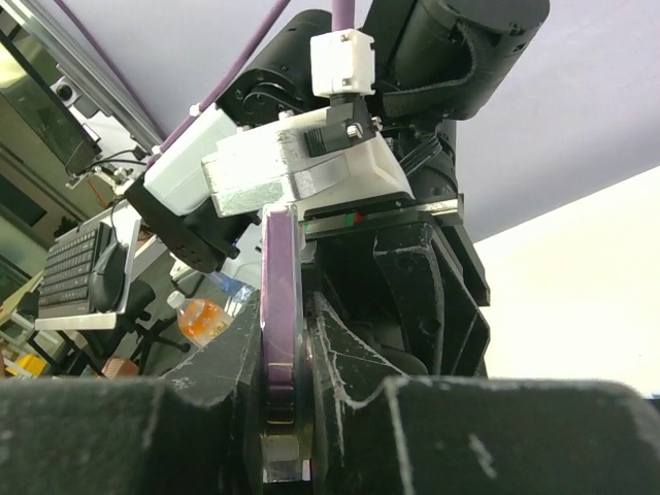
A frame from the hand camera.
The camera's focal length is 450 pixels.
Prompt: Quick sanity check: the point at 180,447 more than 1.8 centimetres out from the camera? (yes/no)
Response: yes

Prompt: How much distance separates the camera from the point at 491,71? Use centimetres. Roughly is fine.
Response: 20 centimetres

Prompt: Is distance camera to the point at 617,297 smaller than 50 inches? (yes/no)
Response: yes

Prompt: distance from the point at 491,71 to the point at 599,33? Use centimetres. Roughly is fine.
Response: 51 centimetres

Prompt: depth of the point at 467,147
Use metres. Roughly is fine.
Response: 0.70 metres

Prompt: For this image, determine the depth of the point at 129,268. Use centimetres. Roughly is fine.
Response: 58 centimetres

